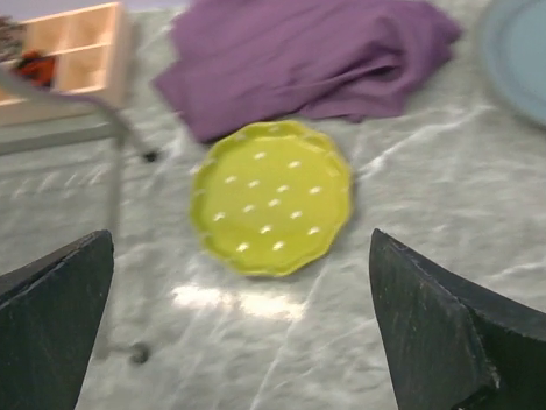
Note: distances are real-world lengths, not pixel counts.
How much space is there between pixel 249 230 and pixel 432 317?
17.81 inches

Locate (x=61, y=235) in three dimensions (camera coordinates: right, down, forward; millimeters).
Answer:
(-288, 42, 611)

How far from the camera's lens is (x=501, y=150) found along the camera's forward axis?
0.523 m

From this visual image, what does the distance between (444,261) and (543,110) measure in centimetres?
19.9

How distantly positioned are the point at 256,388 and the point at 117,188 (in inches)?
12.47

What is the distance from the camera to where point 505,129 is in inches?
20.84

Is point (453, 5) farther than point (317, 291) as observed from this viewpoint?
Yes

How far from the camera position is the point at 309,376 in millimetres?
483

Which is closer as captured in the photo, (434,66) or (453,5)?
(434,66)

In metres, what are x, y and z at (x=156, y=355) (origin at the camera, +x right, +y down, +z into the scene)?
(-0.134, 0.173, 0.526)

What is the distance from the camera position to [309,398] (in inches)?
18.73

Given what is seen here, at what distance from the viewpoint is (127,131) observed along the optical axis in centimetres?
55.4

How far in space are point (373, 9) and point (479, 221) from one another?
271 millimetres

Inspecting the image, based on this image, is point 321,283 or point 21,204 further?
point 21,204

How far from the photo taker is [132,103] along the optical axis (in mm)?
665

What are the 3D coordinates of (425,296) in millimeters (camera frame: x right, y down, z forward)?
(32, 19, 100)

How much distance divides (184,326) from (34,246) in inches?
9.98

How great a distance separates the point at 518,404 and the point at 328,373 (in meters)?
0.440

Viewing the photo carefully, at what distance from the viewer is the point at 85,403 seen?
0.523 meters

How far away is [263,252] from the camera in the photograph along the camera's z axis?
1.743ft

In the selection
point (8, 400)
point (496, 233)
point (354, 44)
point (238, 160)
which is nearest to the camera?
point (8, 400)

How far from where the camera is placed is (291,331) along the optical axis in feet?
1.651

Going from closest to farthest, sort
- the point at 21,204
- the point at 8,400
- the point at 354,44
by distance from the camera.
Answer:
the point at 8,400 < the point at 354,44 < the point at 21,204
